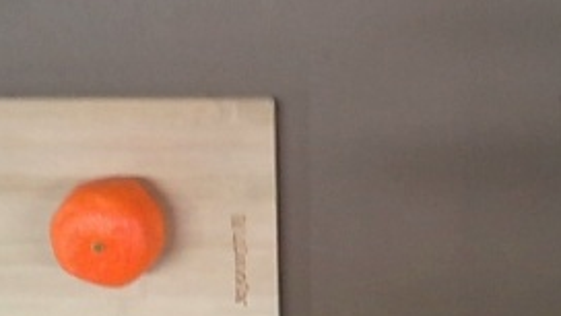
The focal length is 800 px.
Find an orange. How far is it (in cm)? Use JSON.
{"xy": [108, 228], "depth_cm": 51.8}
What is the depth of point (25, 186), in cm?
57.3
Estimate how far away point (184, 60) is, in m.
0.562
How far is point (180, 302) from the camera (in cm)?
59.2
